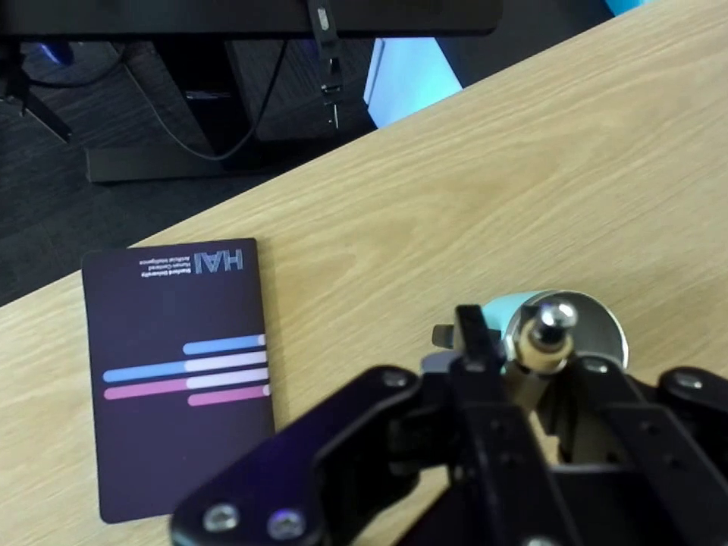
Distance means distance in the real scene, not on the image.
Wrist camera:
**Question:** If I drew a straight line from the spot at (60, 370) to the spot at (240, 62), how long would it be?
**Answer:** 98.6 cm

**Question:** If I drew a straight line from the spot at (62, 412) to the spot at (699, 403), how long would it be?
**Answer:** 47.1 cm

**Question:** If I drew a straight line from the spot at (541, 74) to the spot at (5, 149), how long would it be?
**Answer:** 120.9 cm

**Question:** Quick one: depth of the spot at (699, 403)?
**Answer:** 10.8 cm

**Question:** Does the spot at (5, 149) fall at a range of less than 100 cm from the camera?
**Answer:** Nope

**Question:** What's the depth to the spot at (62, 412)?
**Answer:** 45.7 cm

